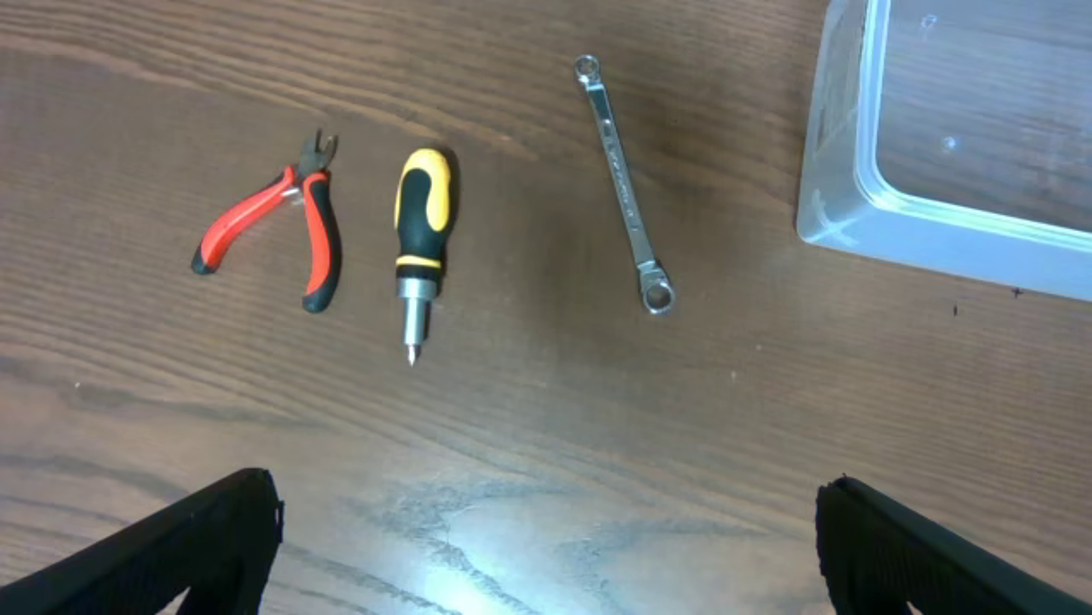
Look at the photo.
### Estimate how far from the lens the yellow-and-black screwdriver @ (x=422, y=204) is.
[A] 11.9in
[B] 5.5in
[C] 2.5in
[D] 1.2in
A

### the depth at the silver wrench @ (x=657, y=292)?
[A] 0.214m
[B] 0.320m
B

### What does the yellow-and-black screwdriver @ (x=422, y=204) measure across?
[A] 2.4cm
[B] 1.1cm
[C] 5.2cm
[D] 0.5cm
A

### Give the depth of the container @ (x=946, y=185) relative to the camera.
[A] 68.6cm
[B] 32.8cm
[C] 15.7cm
B

